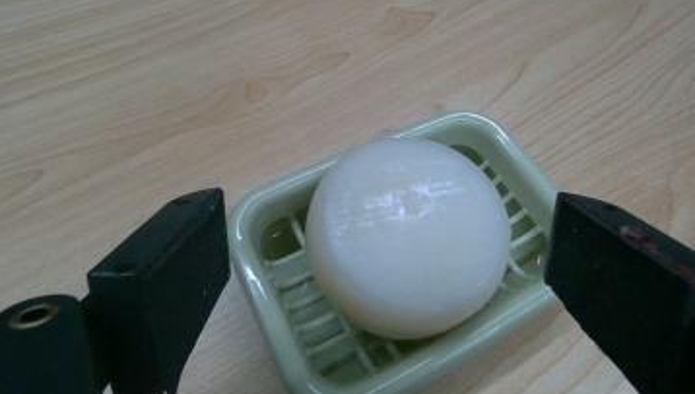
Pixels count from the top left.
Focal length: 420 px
<question>Pick the nearer of the green soap dish near (391,365) and the spot at pixel (284,41).</question>
<answer>The green soap dish near (391,365) is the nearer one.</answer>
<question>Pick the nearer of the spot at pixel (169,385) and the round white soap near (404,235).</question>
<answer>The spot at pixel (169,385) is the nearer one.</answer>
<question>Pick the nearer of the spot at pixel (327,383) and the spot at pixel (497,393).</question>
<answer>The spot at pixel (327,383) is the nearer one.</answer>
<question>Pick the nearer of the spot at pixel (2,272) and the spot at pixel (503,28).</question>
<answer>The spot at pixel (2,272) is the nearer one.</answer>
